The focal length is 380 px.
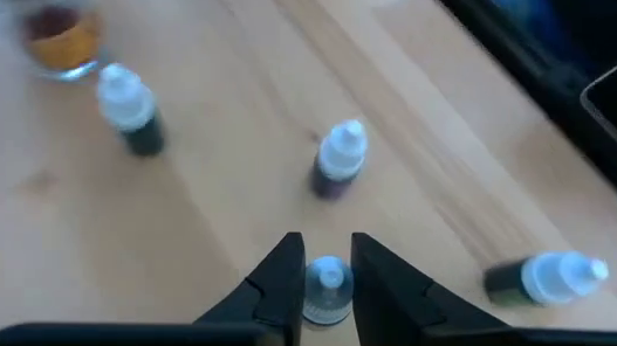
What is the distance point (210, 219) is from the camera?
0.529ft

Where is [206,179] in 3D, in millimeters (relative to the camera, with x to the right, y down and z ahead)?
(-46, 3, 169)

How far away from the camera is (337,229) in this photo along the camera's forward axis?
169 millimetres

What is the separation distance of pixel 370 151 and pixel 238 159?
6.4 centimetres

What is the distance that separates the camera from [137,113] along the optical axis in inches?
5.54

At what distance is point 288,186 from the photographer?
0.570ft

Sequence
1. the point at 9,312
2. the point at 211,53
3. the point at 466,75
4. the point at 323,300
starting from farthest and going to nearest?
the point at 466,75 → the point at 211,53 → the point at 9,312 → the point at 323,300

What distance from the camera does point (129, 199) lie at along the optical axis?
0.159 metres

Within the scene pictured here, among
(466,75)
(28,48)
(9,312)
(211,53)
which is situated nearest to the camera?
(9,312)

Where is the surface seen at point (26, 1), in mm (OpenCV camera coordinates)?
(-107, -65, 139)

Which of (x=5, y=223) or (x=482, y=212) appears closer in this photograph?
(x=5, y=223)

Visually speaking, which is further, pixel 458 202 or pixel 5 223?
pixel 458 202

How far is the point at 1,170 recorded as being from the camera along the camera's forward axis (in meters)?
0.155

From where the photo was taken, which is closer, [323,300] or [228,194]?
[323,300]

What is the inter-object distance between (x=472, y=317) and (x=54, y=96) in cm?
19.3

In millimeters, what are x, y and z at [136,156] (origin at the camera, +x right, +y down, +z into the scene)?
(-77, -8, 166)

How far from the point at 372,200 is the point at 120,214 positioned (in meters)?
0.112

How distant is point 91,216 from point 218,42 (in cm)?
10.8

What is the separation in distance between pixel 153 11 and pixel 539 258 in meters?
0.217

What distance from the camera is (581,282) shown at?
130 mm

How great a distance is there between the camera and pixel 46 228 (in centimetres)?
14.8

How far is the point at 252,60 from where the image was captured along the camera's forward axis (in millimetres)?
199

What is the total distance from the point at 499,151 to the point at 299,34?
12.3 cm
